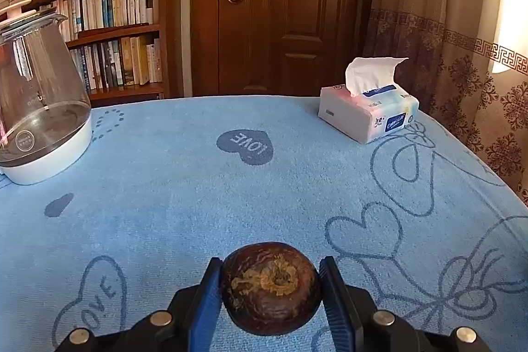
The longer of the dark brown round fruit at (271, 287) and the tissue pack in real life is the tissue pack.
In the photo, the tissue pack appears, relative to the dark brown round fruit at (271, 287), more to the right.
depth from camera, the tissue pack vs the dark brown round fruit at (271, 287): farther
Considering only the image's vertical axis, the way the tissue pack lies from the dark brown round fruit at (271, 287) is up.
